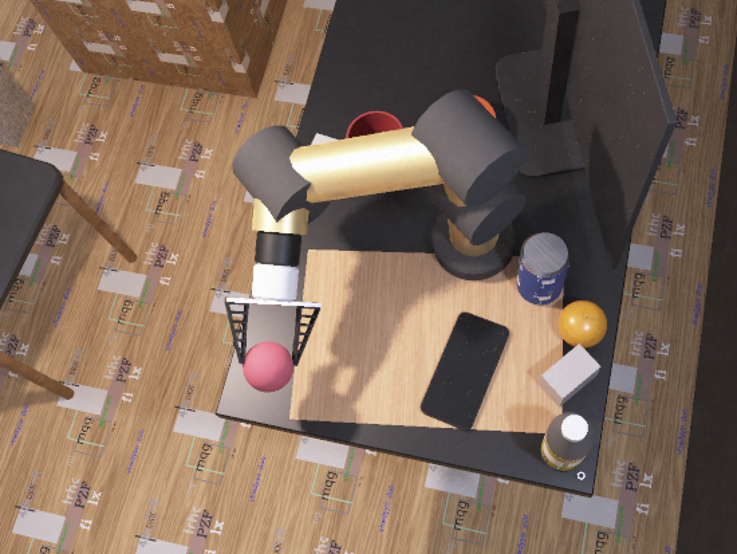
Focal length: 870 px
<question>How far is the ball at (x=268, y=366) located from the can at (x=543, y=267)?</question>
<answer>roughly 0.38 meters</answer>
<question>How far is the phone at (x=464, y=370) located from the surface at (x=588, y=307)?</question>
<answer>roughly 0.19 meters</answer>
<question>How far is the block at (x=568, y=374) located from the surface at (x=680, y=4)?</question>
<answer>roughly 1.59 meters</answer>
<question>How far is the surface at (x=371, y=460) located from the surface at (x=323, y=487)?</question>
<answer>roughly 0.13 meters</answer>
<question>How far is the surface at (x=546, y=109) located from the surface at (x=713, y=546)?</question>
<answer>roughly 0.86 meters</answer>
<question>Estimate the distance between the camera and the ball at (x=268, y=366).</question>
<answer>roughly 1.11 meters</answer>
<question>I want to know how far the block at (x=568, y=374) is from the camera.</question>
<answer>roughly 1.16 meters</answer>
